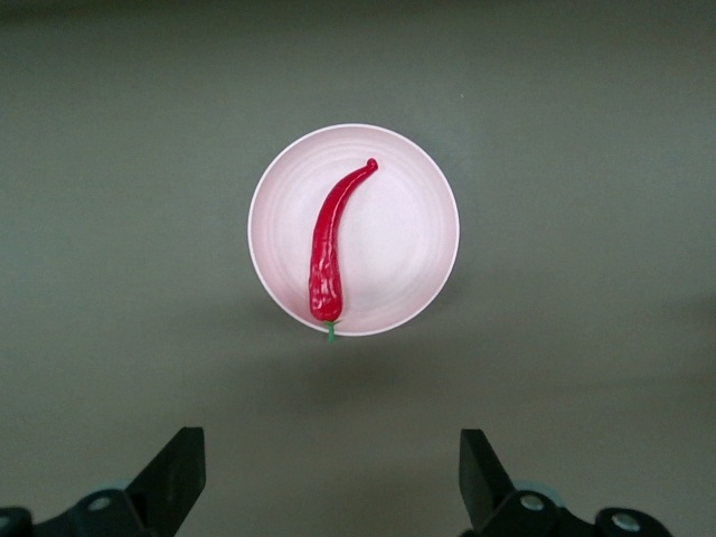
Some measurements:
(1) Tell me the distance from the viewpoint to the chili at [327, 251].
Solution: 41.0 centimetres
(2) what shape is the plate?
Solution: round, like a circle
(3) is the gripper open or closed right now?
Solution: open
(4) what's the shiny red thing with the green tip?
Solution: It's a red chili pepper.
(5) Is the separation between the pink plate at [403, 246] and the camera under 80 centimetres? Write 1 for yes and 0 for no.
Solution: 1
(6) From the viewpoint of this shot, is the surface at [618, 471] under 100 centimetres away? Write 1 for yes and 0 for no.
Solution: 1
